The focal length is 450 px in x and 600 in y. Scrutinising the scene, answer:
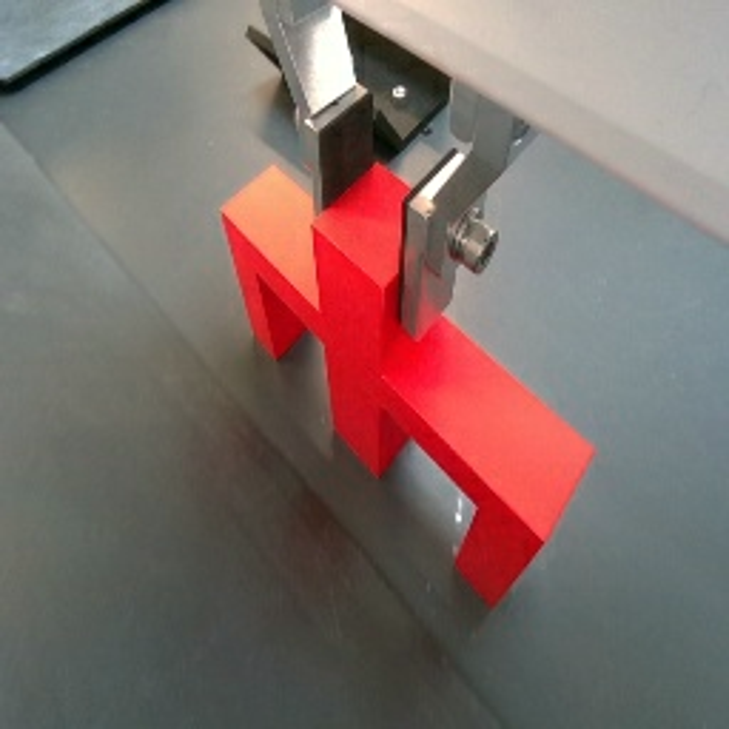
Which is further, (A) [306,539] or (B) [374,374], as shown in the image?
(A) [306,539]

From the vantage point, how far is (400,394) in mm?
151

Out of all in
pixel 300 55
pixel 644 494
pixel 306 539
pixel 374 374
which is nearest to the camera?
pixel 300 55

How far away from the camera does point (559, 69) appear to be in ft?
0.219

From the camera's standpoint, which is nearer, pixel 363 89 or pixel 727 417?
pixel 363 89

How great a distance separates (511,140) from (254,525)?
14.2 centimetres

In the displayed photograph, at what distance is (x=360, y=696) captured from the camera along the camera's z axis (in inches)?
6.13

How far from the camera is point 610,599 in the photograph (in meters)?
0.182

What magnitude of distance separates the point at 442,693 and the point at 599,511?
0.096m

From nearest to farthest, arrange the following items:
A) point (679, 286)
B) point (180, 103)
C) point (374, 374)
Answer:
point (374, 374), point (679, 286), point (180, 103)

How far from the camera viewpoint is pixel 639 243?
266 millimetres

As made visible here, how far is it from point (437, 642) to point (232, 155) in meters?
0.265

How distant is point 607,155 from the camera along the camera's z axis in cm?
6.6

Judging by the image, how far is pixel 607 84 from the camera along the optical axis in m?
0.062

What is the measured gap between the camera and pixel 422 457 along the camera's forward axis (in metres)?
0.212

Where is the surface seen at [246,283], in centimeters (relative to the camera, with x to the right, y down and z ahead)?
(-5.4, -3.0, 21.9)

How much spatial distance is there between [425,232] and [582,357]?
158 millimetres

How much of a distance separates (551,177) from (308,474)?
0.711ft

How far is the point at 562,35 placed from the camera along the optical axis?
6.4cm

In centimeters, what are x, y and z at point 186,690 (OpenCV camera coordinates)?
(-5.9, 8.6, 15.4)

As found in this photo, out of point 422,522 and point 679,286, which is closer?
point 422,522

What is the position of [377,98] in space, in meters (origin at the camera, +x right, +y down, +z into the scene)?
(0.015, -0.145, 0.321)

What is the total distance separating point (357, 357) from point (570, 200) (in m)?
0.197
